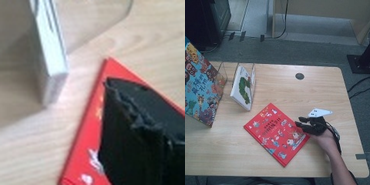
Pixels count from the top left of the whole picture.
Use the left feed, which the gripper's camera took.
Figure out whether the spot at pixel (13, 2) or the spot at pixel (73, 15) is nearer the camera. the spot at pixel (13, 2)
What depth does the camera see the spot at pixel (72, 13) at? 39.5 centimetres
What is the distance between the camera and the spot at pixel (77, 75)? 46.9 centimetres
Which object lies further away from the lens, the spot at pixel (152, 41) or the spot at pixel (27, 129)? the spot at pixel (152, 41)
